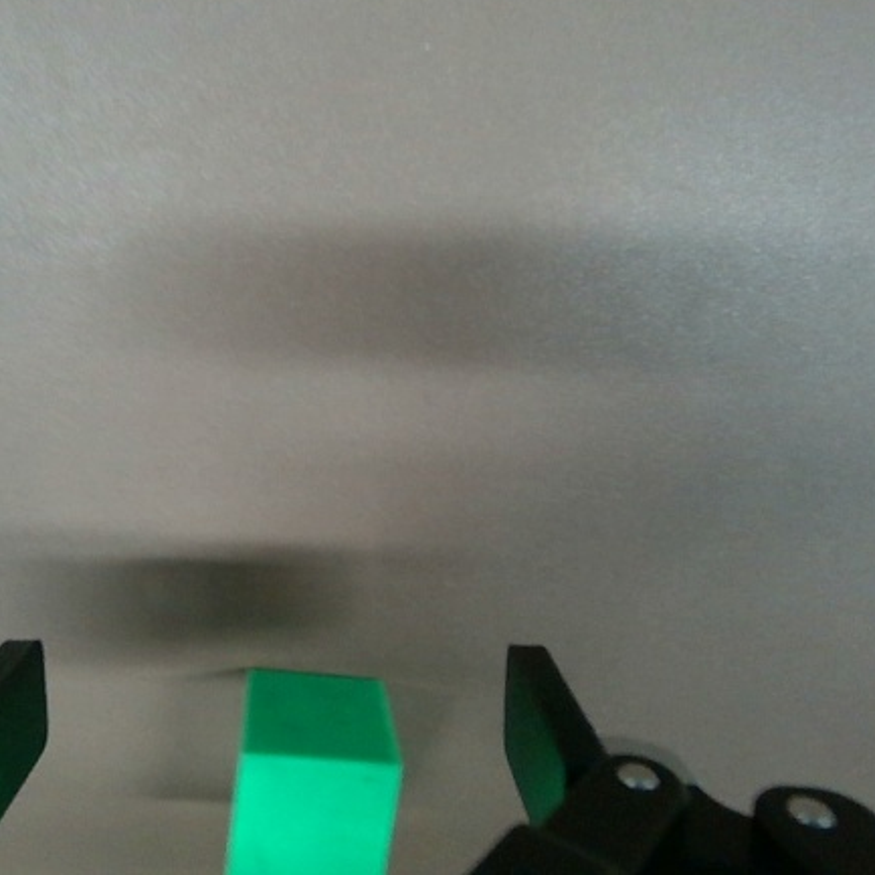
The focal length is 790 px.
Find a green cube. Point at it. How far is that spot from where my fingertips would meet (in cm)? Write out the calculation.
Where the fingertips would meet: at (276, 694), depth ≈ 16.4 cm
Green cube: at (314, 764), depth ≈ 15.1 cm
Forward = object depth - fingertip depth = 15.1 - 16.4 = -1.3 cm
Right of the fingertips ≈ 0.8 cm
Down from the fingertips ≈ 0.8 cm
Distance = √(forward² + right² + down²) = √((-1.3)² + 0.8² + 0.8²) = 1.7 cm
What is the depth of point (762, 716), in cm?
18.5
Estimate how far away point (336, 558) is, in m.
0.17
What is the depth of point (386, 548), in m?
0.17
